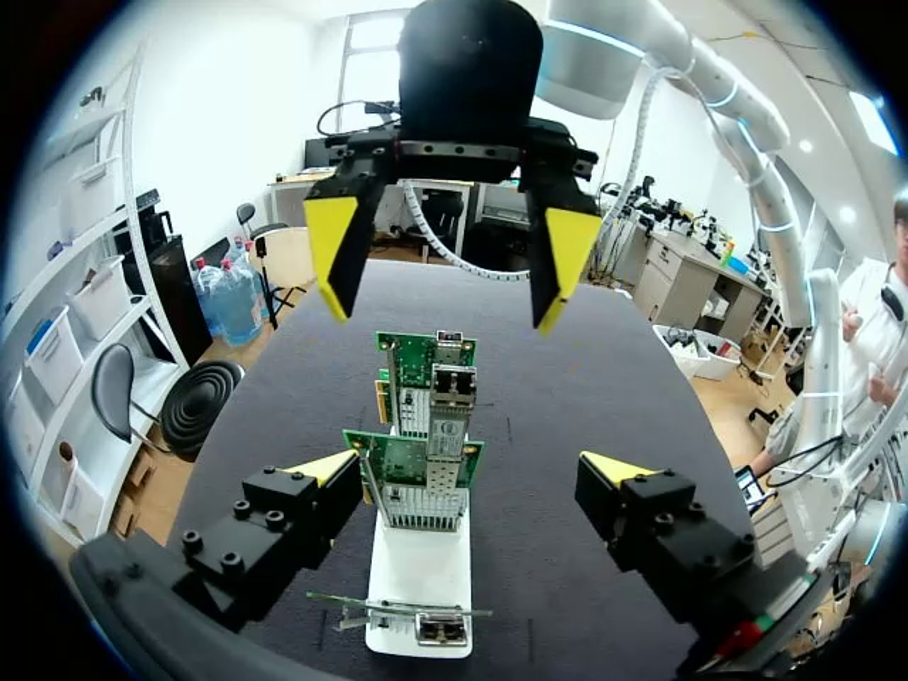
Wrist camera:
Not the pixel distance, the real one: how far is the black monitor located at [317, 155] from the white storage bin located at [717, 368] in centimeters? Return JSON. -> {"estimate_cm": 393.8}
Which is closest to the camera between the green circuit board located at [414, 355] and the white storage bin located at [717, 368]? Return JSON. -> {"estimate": "green circuit board"}
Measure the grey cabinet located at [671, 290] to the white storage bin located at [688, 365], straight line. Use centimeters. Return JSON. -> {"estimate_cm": 48.9}
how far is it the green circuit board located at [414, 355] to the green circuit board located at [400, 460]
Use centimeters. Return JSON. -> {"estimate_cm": 7.7}
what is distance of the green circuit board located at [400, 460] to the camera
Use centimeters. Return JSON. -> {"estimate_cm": 13.9}
